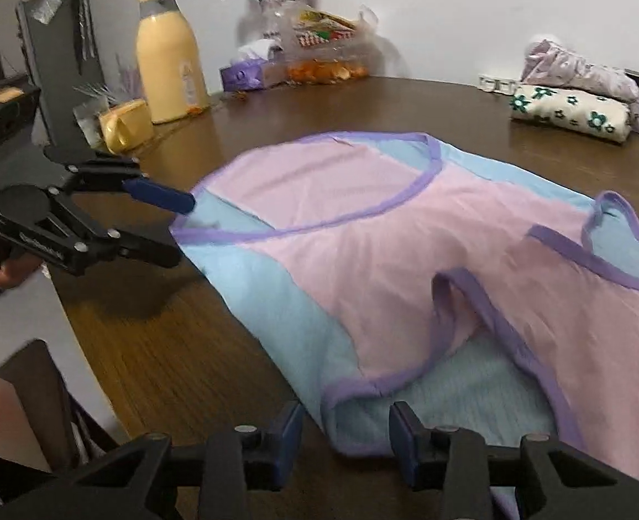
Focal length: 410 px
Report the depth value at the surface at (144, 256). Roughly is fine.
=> The surface at (144, 256) sits about 0.27 m away.
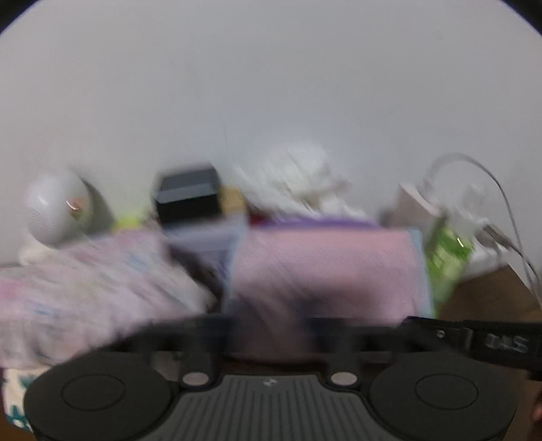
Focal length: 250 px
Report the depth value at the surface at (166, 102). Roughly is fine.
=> The surface at (166, 102) sits about 0.19 m away.
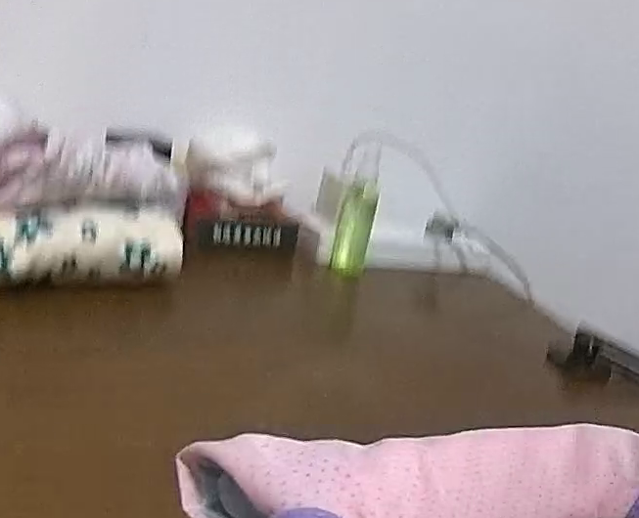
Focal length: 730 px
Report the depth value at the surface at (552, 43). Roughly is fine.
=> The surface at (552, 43) sits about 0.89 m away.
